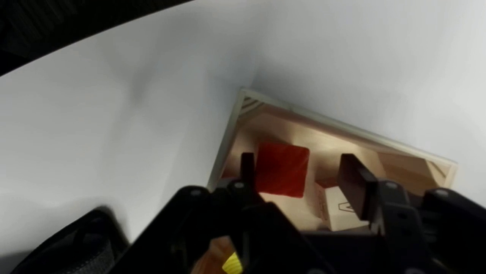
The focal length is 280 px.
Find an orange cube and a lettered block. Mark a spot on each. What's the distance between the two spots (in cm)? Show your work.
Orange cube: pixel (283, 170), depth ≈ 17.7 cm
Lettered block: pixel (341, 217), depth ≈ 19.0 cm
Gap across the image ≈ 5.3 cm
Depth gap = 19.0 - 17.7 = 1.3 cm
Total distance = √(gap across the image² + depth gap²) = √(5.3² + 1.3²) = 5.5 cm
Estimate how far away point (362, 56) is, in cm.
22.1
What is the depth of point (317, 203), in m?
0.222
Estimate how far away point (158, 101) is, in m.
0.223
